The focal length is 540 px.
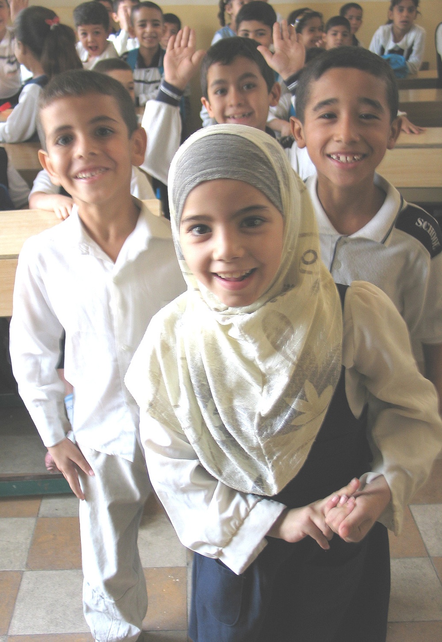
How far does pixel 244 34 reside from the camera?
3.52 metres

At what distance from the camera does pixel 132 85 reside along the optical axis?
2785 mm

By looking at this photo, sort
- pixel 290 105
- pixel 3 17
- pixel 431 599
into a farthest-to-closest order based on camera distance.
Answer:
pixel 3 17 > pixel 290 105 > pixel 431 599

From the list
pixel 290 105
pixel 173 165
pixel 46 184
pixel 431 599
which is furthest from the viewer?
pixel 290 105

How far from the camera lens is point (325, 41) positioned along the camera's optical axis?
512 cm

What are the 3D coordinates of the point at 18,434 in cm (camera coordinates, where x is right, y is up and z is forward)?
(-85, -48, 227)

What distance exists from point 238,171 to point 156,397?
39cm

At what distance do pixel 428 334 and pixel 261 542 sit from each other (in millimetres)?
634

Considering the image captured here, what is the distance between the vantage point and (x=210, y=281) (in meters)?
0.78

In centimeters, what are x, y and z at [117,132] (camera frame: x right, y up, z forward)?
(-22, 40, 115)

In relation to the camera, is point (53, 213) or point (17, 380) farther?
point (53, 213)

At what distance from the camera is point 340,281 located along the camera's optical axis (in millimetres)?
1182

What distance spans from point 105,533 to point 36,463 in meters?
0.93

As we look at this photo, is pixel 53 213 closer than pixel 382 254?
No

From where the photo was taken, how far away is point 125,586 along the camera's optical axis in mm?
1325

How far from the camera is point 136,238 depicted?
3.78ft

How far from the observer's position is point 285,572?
38.4 inches

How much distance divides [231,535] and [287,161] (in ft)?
1.96

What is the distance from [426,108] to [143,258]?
3.27 meters

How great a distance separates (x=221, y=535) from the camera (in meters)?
0.88

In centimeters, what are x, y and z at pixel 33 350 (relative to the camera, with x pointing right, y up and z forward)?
(-42, -7, 121)

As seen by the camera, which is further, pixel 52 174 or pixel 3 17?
pixel 3 17

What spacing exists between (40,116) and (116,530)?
95 cm
